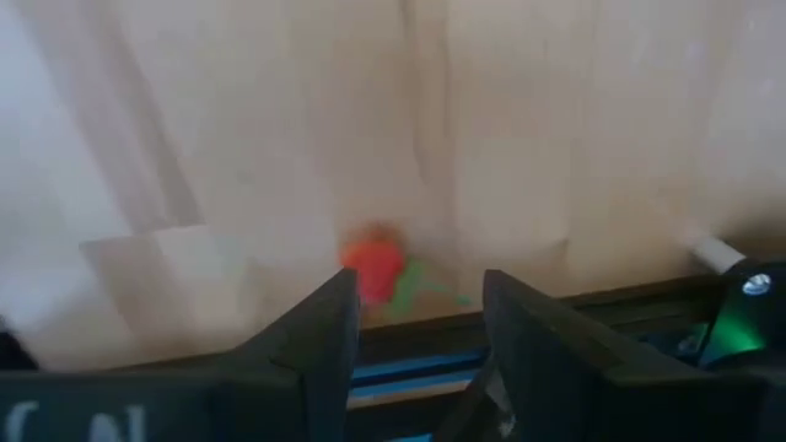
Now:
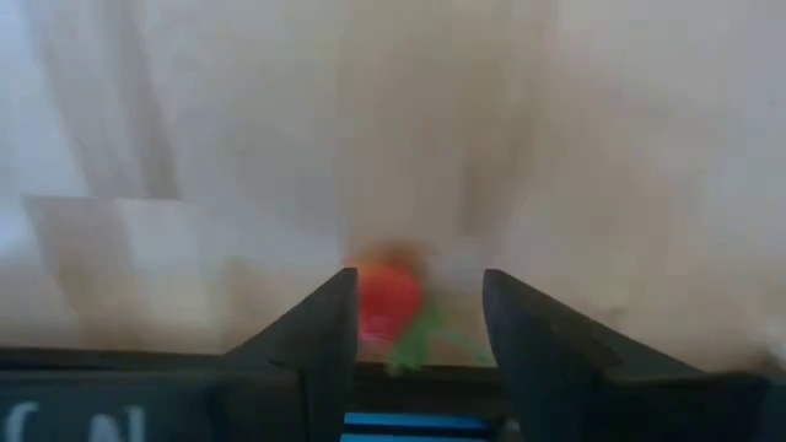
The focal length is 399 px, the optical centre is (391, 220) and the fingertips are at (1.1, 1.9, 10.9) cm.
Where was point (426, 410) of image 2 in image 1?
[426, 353]
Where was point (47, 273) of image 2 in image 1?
[110, 305]
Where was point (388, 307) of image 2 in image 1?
[381, 276]
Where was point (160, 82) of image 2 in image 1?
[170, 123]
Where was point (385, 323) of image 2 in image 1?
[380, 289]
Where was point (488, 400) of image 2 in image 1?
[474, 337]
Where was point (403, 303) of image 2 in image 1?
[392, 270]
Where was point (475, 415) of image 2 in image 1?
[465, 352]
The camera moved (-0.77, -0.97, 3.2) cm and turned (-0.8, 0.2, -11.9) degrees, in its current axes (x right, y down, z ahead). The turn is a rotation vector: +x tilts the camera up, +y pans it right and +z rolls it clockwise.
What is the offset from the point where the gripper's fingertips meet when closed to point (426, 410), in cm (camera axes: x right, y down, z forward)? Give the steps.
Same point in image 1: (426, 353)
Lens distortion: small
With the camera's turn undone = (426, 353) rotated by (0.8, -0.2, 11.9) degrees = (397, 351)
Disparity in y = 351 - 410 = -59 px
Pixels from centre = 351 - 220 = 131 px
Depth = (focal length × move down - pixels from centre × move ahead) / disparity = (399 × (-0.97) - 131 × 3.2) / (-59) = (-387.03 - 419.2) / (-59) = -806.23 / (-59) = 13.7 cm
Right of the camera = (x - centre x) × depth / focal length = (426 - 391) × 13.7 / 399 = 1.2 cm
Down from the camera = (y - centre y) × depth / focal length = (410 - 220) × 13.7 / 399 = 6.5 cm
Offset = (right, down, depth) - fingertips = (1.2, 6.5, 13.7) - (1.1, 1.9, 10.9) = (0.1, 4.6, 2.8) cm
Between the fingers? no
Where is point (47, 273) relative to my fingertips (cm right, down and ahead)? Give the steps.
Same point in image 1: (110, 305)
Lens distortion: small
With the camera's turn undone = (110, 305) rotated by (0.8, -0.2, 11.9) degrees = (98, 240)
Disparity in x = 98 - 47 = 51 px
Pixels from centre = 98 - 391 = -293 px
Depth = (focal length × move right - pixels from centre × move ahead) / disparity = (399 × (-0.77) - (-293) × 3.2) / 51 = (-307.23 - (-937.6)) / 51 = 630.37 / 51 = 12.4 cm
Right of the camera ≈ -10.9 cm
Down from the camera ≈ 1.7 cm
Offset = (right, down, depth) - fingertips = (-10.9, 1.7, 12.4) - (1.1, 1.9, 10.9) = (-12.0, -0.2, 1.5) cm
Between the fingers? no
